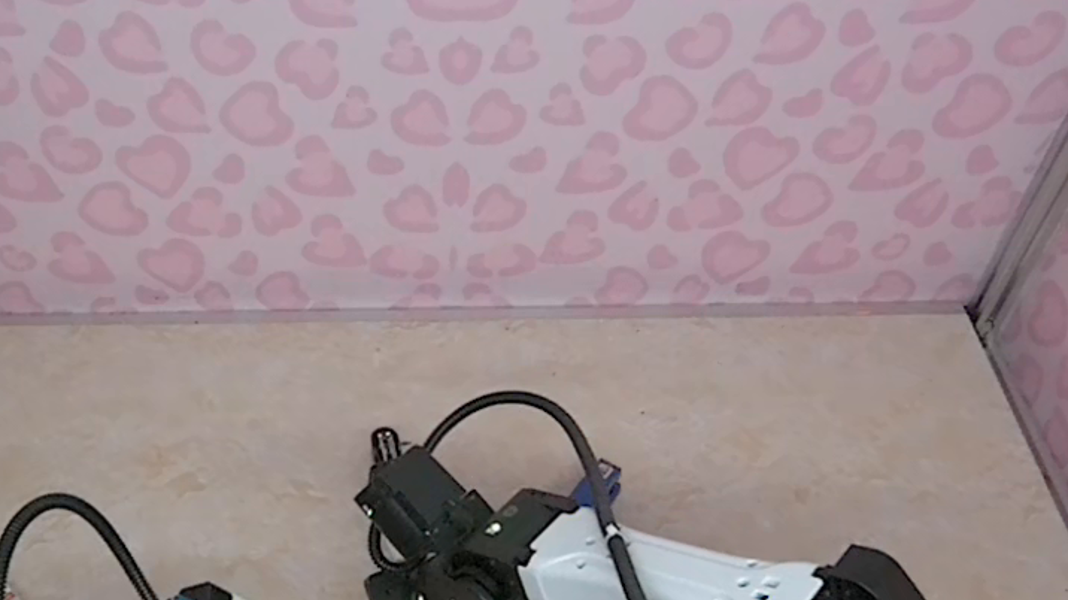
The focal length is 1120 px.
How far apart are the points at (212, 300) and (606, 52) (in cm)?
50.2
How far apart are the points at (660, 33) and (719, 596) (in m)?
0.623
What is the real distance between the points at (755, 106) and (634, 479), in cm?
37.8
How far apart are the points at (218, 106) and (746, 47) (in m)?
0.494
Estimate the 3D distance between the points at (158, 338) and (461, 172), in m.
0.373
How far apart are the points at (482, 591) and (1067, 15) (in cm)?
79.0
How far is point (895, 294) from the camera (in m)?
1.263
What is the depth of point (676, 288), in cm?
124.8
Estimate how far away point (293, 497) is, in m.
1.078
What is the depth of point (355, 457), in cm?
110.7
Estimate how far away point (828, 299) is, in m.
1.267
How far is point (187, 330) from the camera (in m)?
1.227
